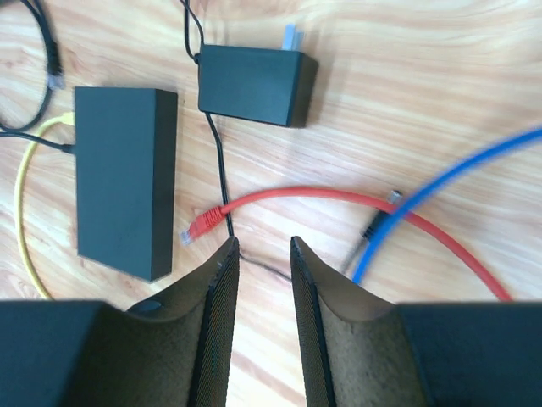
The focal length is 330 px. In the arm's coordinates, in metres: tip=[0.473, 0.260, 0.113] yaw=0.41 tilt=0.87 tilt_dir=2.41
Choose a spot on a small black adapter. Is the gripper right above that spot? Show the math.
Small black adapter: at (262, 85)
Where the gripper would land: (321, 221)
Gap right in the picture: about -0.026 m
Gap up in the picture: about 0.085 m
Picture right, in the arm's axes = (cos(yaw), sin(yaw)) = (cos(0.41), sin(0.41)) = (0.917, 0.399)
Picture up, in the arm's axes = (-sin(yaw), cos(yaw)) = (-0.399, 0.917)
Move = gap right * picture right + gap up * picture up = -0.026 * (0.917, 0.399) + 0.085 * (-0.399, 0.917) = (-0.058, 0.068) m
Goal = tip + move = (0.473, 0.260) + (-0.058, 0.068) = (0.415, 0.328) m
Distance to move = sqrt((-0.058)^2 + 0.068^2) = 0.089 m
Lined up (within 0.02 m)? 0.089 >= 0.02, so no
